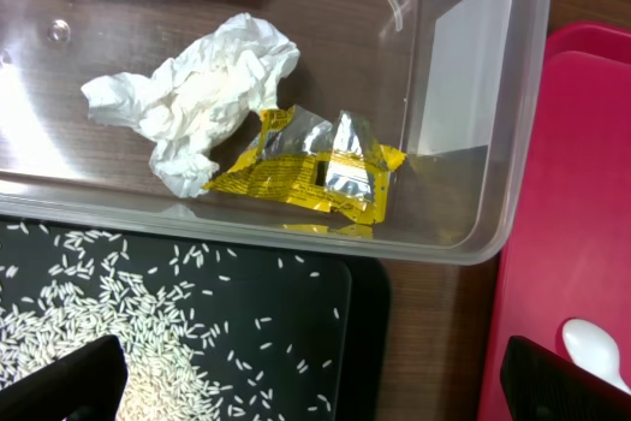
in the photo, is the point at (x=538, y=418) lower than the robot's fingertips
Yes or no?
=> yes
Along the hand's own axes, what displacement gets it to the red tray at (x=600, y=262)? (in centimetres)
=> 20.4 cm to the right; 7.9 cm down; 16.5 cm forward
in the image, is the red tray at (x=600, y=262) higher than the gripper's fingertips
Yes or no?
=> yes
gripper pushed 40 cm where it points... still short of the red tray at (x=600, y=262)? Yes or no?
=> no
